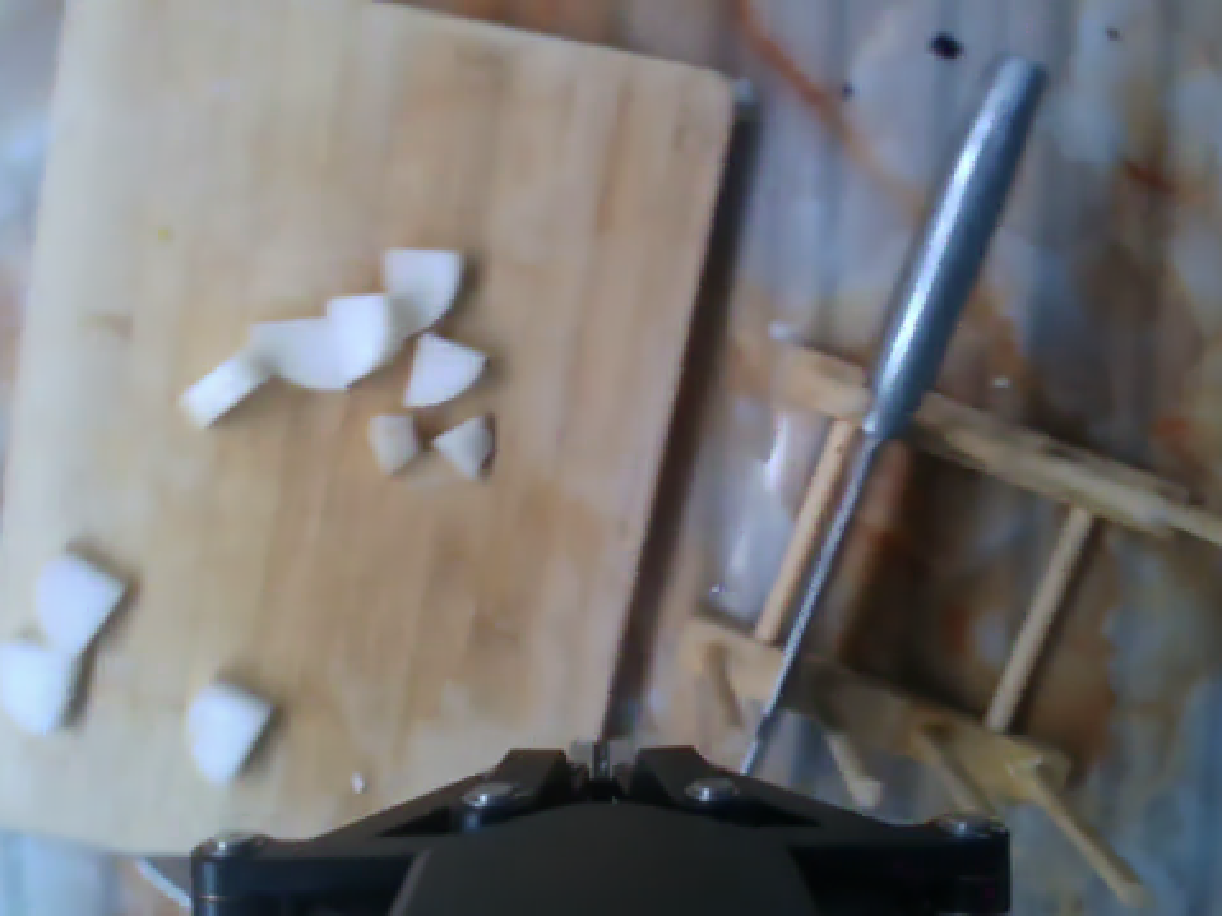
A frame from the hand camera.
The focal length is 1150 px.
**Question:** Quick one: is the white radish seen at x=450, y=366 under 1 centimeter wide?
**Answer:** No

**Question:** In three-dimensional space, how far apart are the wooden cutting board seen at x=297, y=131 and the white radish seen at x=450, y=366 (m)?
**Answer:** Straight line: 0.099 meters.

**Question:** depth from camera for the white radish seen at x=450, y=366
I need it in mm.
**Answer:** Somewhere near 409 millimeters.

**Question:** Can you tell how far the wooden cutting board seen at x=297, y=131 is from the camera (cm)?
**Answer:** Estimated at 40.9 centimeters.

